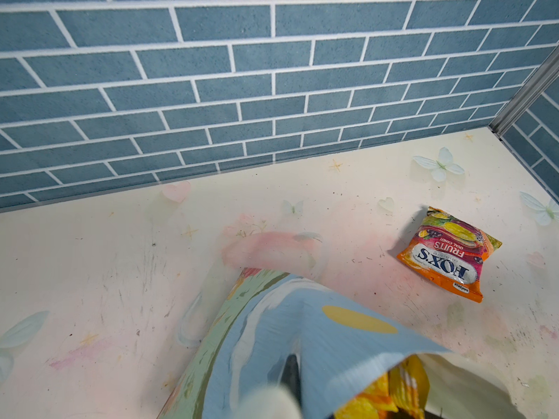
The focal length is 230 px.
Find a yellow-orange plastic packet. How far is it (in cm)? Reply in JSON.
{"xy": [448, 249], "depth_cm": 39.0}
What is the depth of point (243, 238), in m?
0.430
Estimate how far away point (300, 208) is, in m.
0.469
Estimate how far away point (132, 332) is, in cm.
34.7
